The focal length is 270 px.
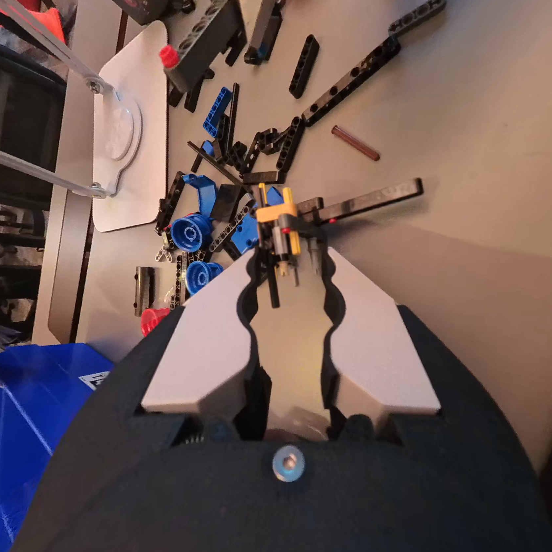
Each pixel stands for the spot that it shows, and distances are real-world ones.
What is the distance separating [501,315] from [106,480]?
0.547 ft

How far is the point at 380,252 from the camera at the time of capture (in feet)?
0.540

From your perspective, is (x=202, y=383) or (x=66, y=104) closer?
(x=202, y=383)

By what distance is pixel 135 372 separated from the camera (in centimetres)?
7.3

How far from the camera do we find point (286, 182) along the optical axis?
0.208 meters

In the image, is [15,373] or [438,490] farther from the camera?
[15,373]

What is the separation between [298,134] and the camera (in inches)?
7.72

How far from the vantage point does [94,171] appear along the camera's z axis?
0.390 metres

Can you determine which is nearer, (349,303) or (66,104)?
(349,303)

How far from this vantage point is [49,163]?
1143 mm

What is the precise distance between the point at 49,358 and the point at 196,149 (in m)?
0.300

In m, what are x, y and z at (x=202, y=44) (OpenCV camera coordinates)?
(-0.024, -0.077, 0.091)

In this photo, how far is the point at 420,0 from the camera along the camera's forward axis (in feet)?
0.509

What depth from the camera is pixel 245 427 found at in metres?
0.198

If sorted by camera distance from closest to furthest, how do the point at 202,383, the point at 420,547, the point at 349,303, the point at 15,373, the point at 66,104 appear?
the point at 420,547
the point at 202,383
the point at 349,303
the point at 15,373
the point at 66,104

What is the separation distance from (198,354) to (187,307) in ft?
0.075

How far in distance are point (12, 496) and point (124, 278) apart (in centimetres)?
31.3

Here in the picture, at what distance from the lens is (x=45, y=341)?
49.6 centimetres

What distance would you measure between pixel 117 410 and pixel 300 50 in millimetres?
253

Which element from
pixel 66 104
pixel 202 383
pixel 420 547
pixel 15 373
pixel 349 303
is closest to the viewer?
pixel 420 547

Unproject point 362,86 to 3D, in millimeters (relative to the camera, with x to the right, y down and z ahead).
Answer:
(58, -126, 175)

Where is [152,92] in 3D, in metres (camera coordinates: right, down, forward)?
(-0.138, -0.208, 0.312)

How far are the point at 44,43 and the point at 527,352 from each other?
489 millimetres
